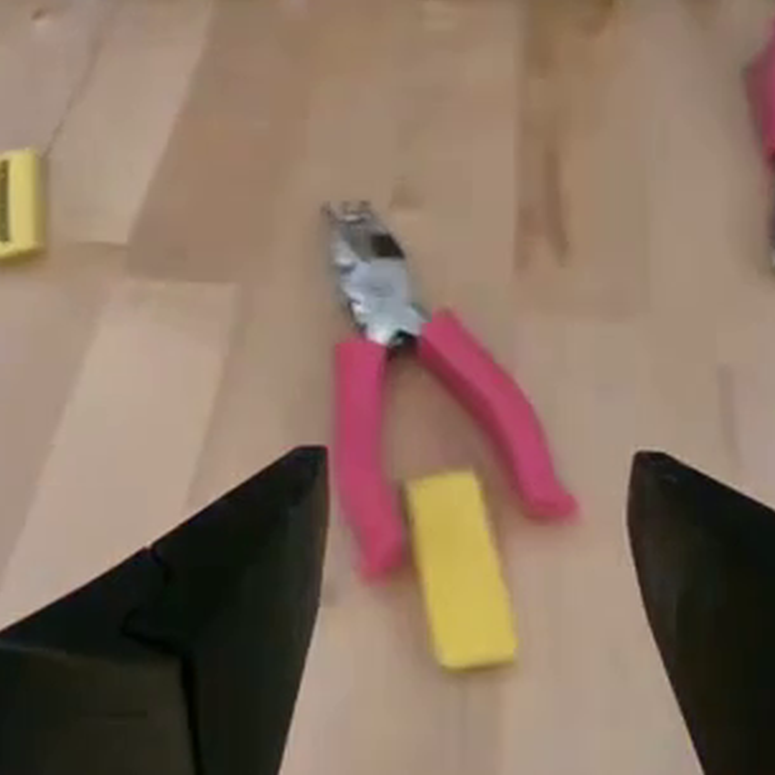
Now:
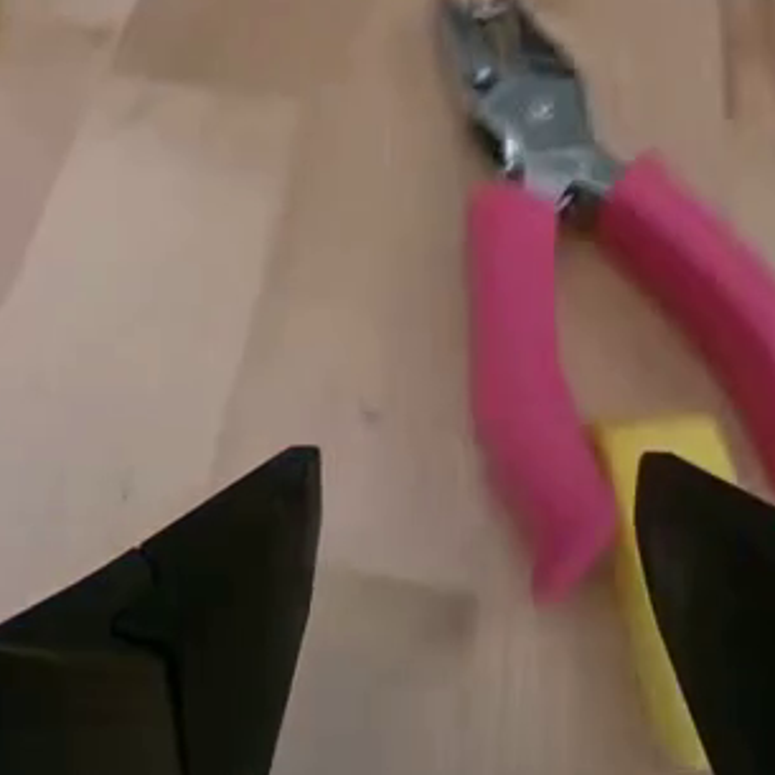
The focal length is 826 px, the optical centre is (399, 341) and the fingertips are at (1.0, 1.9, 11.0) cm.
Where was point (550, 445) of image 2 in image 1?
[369, 493]
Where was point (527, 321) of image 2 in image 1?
[360, 420]
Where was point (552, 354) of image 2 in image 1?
[375, 439]
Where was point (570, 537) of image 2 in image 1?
[378, 542]
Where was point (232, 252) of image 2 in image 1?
[195, 387]
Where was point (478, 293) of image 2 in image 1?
[335, 405]
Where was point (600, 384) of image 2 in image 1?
[418, 454]
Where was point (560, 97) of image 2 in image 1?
[394, 274]
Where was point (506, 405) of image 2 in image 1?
[348, 471]
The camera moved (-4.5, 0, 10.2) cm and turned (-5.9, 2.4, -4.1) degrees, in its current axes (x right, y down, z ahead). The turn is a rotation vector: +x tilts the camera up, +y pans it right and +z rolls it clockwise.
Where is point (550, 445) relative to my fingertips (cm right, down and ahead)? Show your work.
In image 1: (369, 493)
Lens distortion: small
With the camera's turn undone = (369, 493) rotated by (5.9, -2.4, 4.1) degrees = (327, 403)
Parallax in x = 327 − 550 = -223 px
Pixels from centre = 327 − 399 = -72 px
Depth = (focal length × move right − pixels from centre × move ahead) / parallax = (826 × (-4.5) − (-72) × 10.2) / (-223) = (-3717 − (-734.4)) / (-223) = -2982.6 / (-223) = 13.4 cm
Right of the camera = (x − centre x) × depth / focal length = (550 − 399) × 13.4 / 826 = 2.4 cm
Down from the camera = (y − centre y) × depth / focal length = (445 − 341) × 13.4 / 826 = 1.7 cm
From the fingertips = (right, down, depth) − fingertips = (2.4, 1.7, 13.4) − (1.0, 1.9, 11.0) = (1.4, -0.2, 2.4) cm
Is that point where the fingertips would close? no
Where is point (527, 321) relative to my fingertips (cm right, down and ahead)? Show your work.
In image 1: (360, 420)
Lens distortion: small
With the camera's turn undone = (360, 420) rotated by (5.9, -2.4, 4.1) degrees = (323, 331)
Parallax in x = 323 − 527 = -204 px
Pixels from centre = 323 − 399 = -76 px
Depth = (focal length × move right − pixels from centre × move ahead) / parallax = (826 × (-4.5) − (-76) × 10.2) / (-204) = (-3717 − (-775.2)) / (-204) = -2941.8 / (-204) = 14.4 cm
Right of the camera = (x − centre x) × depth / focal length = (527 − 399) × 14.4 / 826 = 2.2 cm
Down from the camera = (y − centre y) × depth / focal length = (321 − 341) × 14.4 / 826 = -0.3 cm
From the fingertips = (right, down, depth) − fingertips = (2.2, -0.3, 14.4) − (1.0, 1.9, 11.0) = (1.2, -2.2, 3.4) cm
Is that point where the fingertips would close? no
